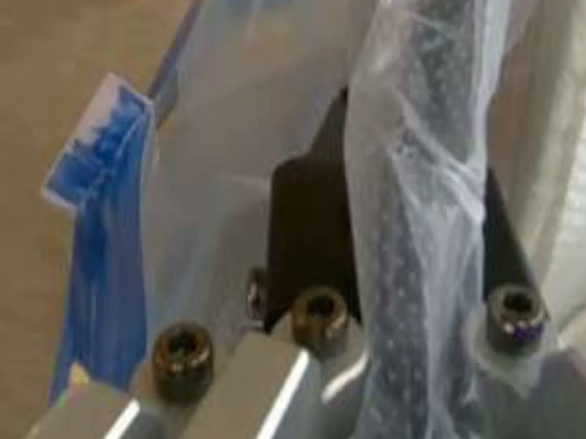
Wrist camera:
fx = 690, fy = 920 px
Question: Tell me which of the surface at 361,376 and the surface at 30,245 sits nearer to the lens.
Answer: The surface at 361,376.

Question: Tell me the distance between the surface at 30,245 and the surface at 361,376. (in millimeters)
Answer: 448 millimetres.

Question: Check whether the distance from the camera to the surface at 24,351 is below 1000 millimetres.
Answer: Yep.

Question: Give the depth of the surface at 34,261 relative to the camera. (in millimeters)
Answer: 496 millimetres.

